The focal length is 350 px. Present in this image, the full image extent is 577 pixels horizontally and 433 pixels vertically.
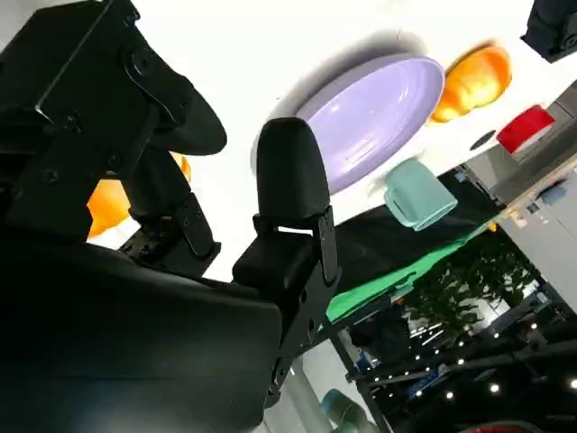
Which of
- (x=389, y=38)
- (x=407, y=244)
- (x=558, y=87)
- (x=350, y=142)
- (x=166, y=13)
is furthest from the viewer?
(x=407, y=244)

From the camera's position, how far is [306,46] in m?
0.249

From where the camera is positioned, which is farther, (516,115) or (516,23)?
(516,115)

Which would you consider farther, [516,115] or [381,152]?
[516,115]

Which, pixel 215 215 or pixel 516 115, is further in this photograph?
pixel 516 115

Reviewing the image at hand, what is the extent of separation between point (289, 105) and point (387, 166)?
0.283 metres

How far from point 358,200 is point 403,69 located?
1.006ft

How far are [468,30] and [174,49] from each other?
0.905 ft

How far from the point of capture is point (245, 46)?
0.226m

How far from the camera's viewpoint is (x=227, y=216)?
0.391 meters

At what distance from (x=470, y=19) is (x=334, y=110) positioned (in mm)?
148

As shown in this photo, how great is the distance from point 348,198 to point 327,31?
1.117ft

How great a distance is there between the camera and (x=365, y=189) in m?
0.570

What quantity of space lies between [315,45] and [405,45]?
0.096m

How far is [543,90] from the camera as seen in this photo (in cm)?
60.7

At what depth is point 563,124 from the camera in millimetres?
1660

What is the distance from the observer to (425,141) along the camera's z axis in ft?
1.705

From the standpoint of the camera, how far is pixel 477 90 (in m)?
0.366

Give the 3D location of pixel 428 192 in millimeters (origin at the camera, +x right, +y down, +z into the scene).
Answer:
(214, -35, 536)

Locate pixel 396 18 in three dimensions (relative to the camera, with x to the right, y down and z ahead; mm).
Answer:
(83, -152, 269)

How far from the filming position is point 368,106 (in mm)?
346

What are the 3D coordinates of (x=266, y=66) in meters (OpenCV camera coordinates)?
(-0.015, -0.104, 0.245)

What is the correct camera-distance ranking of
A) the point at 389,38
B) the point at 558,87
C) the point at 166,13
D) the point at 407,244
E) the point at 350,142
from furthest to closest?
the point at 407,244 > the point at 558,87 > the point at 350,142 > the point at 389,38 > the point at 166,13
